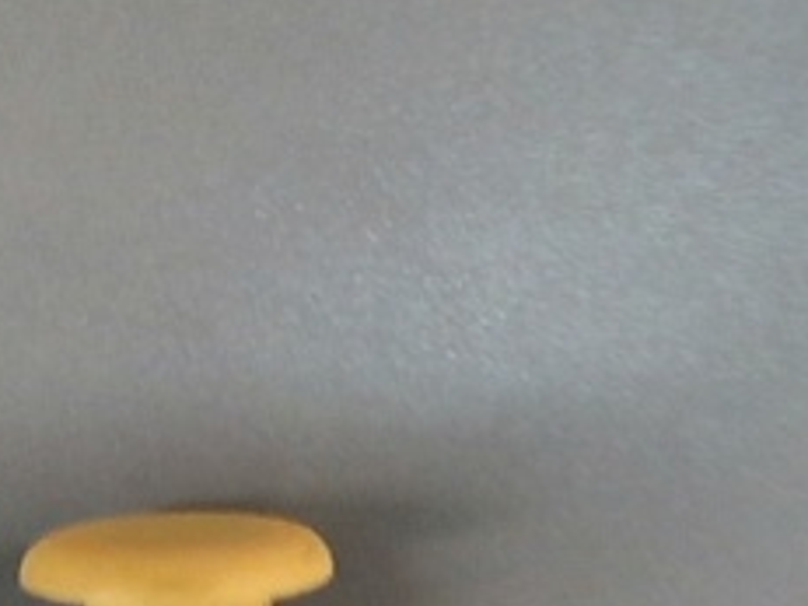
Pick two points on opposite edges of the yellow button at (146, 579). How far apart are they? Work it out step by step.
Physical size ≈ 4.0 cm
Opposite edges: (22, 579), (327, 579)
Apparent size = 327 - 22 = 305 px
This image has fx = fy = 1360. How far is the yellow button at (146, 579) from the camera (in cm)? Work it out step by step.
Distance from the camera = focal length * physical size / apparent size = 1360 * 4.0 / 305 = 17.8 cm
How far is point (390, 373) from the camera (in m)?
0.197
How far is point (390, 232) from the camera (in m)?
0.196
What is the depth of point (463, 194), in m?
0.195
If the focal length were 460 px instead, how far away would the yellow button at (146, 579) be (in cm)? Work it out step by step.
Distance from the camera = focal length * physical size / apparent size = 460 * 4.0 / 305 = 6.0 cm
